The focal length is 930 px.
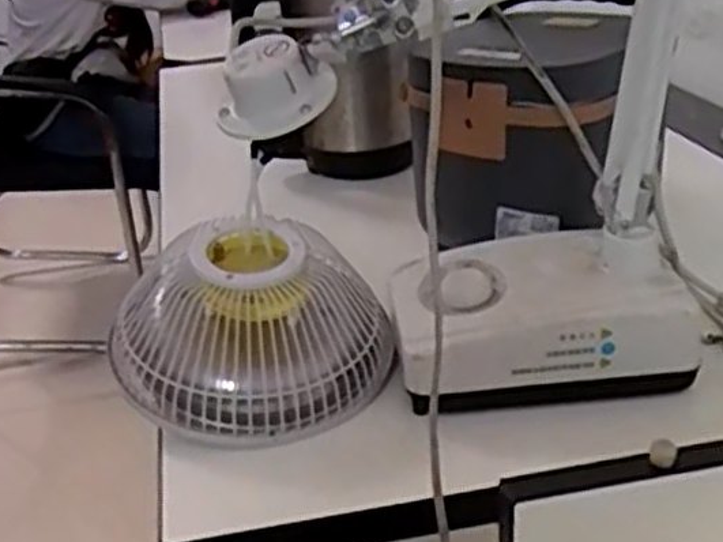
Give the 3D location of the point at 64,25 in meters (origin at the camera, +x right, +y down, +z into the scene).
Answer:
(-0.704, -0.583, 2.159)

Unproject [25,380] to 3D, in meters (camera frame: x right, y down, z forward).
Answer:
(-0.857, 0.279, 2.356)

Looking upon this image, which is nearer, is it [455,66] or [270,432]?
[270,432]

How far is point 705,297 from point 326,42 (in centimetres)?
34.0

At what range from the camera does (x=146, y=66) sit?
7.955 feet

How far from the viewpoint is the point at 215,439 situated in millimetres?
602

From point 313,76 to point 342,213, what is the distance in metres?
0.472

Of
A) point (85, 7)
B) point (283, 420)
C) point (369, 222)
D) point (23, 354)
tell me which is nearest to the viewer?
point (283, 420)

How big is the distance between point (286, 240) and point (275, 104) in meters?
0.106

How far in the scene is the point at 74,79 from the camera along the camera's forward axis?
7.287 feet

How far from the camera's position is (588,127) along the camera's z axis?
68.5 cm

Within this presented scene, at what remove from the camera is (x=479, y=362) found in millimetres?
597

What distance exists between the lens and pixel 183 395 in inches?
23.59

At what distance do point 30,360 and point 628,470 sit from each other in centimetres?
218.7

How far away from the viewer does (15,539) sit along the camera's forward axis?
6.980 ft

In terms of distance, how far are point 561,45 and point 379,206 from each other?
302 millimetres

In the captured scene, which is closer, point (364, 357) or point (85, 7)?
point (364, 357)

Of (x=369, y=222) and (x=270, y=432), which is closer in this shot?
(x=270, y=432)

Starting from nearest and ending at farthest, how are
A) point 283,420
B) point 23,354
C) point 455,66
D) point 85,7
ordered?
point 283,420 → point 455,66 → point 85,7 → point 23,354

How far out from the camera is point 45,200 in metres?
2.489

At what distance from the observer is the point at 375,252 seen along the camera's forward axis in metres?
1.038

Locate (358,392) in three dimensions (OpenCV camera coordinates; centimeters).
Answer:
(-0.2, 8.2, 63.3)

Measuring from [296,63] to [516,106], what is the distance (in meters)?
0.213
